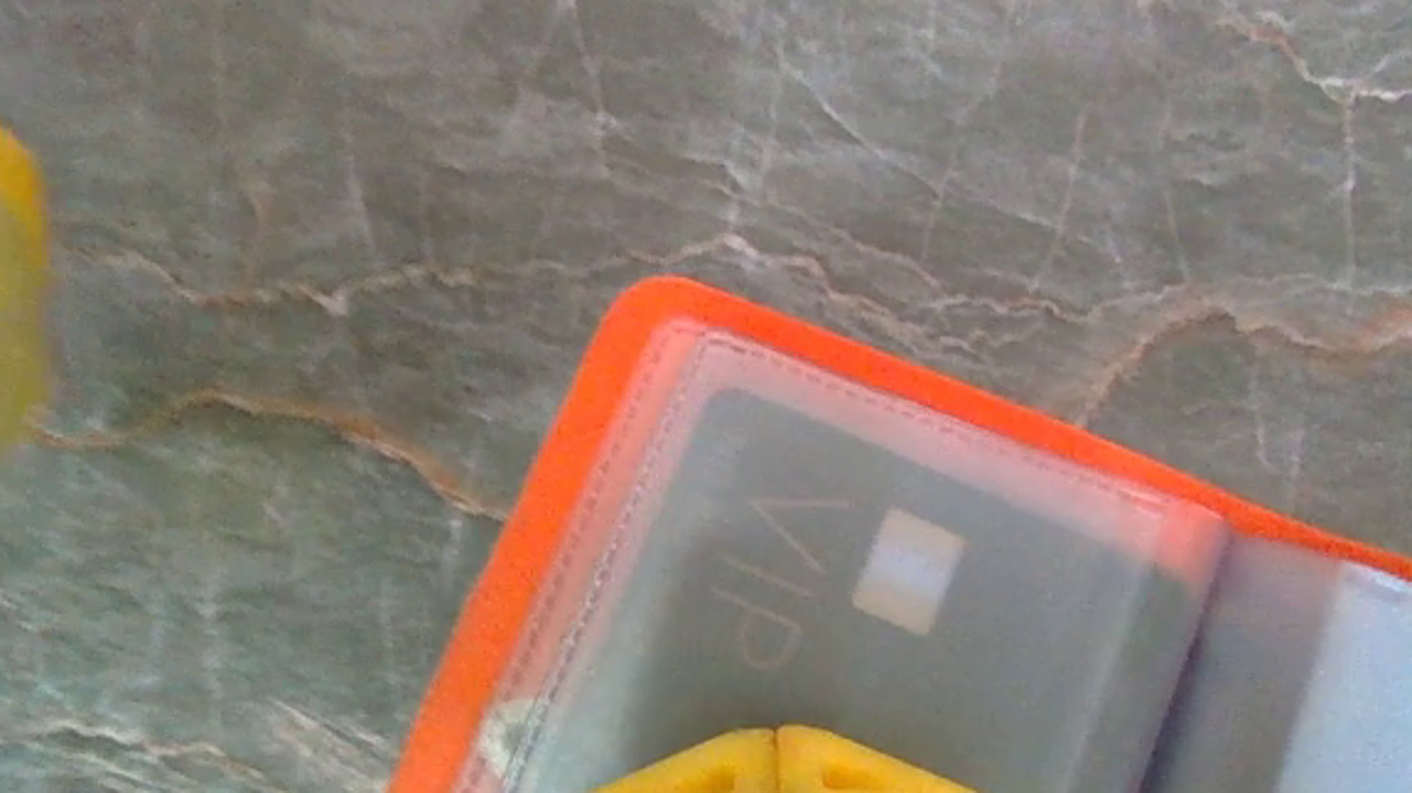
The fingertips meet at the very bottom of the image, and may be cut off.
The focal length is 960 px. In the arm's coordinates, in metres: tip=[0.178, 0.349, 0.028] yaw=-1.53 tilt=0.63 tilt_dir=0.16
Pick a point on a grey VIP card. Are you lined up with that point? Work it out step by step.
Grey VIP card: at (897, 597)
Going straight down, the gripper lands at: (798, 754)
Error right in the picture ≈ 0.011 m
Error up in the picture ≈ 0.018 m
Picture right, in the arm's axes = (cos(yaw), sin(yaw)) = (cos(-1.53), sin(-1.53)) = (0.041, -0.999)
Picture up, in the arm's axes = (-sin(yaw), cos(yaw)) = (0.999, 0.041)
Move = error right × picture right + error up × picture up = 0.011 × (0.041, -0.999) + 0.018 × (0.999, 0.041) = (0.018, -0.010) m
Goal = tip + move = (0.178, 0.349) + (0.018, -0.010) = (0.196, 0.339) m
Distance to move = √(0.018² + (-0.010)²) = 0.021 m
Lined up (within 0.02 m)? 0.021 ≥ 0.02, so no
